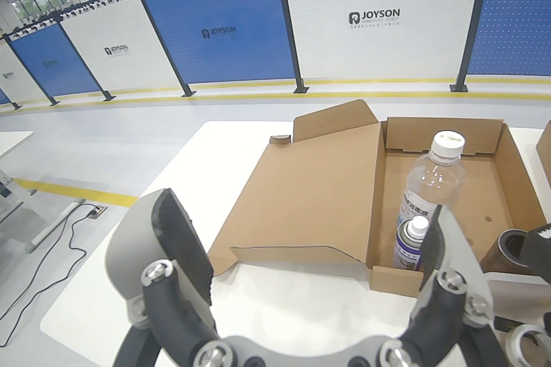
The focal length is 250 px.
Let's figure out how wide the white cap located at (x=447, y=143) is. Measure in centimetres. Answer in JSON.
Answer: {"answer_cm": 3.0}
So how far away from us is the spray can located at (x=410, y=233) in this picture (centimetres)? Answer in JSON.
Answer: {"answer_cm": 27.8}
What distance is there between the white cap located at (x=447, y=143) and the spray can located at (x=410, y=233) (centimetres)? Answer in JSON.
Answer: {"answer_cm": 10.3}
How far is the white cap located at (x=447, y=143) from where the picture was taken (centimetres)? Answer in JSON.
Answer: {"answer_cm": 25.1}
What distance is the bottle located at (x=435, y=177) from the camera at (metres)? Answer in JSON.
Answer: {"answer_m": 0.273}
